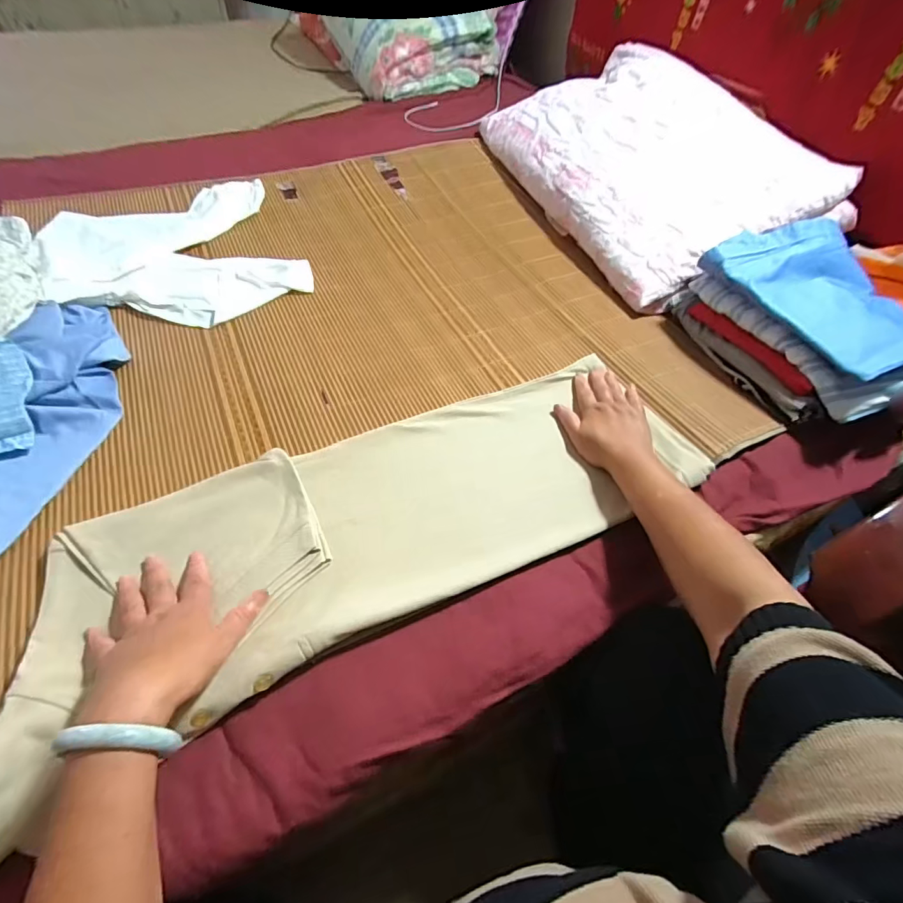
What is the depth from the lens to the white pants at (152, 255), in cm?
78.1
